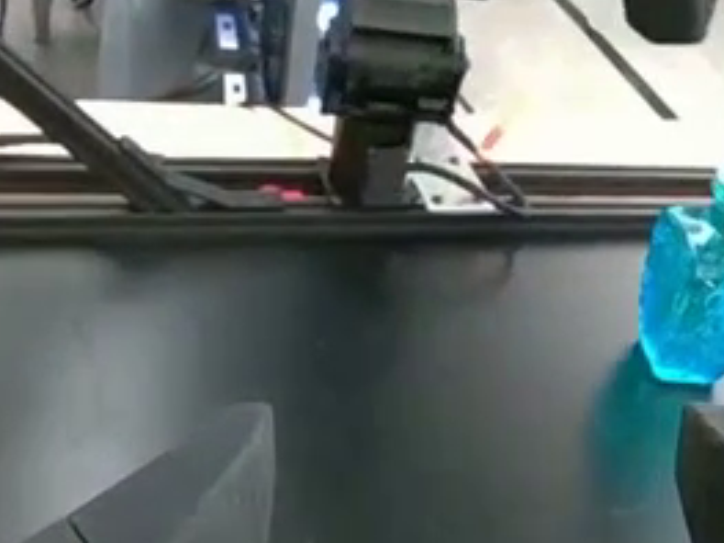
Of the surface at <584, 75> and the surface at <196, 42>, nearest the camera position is the surface at <196, 42>.
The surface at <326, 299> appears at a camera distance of 0.560 m.
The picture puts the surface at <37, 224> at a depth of 0.567 m.
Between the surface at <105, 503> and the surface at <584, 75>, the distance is 2.983 m.
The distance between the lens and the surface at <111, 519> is 0.074 m.
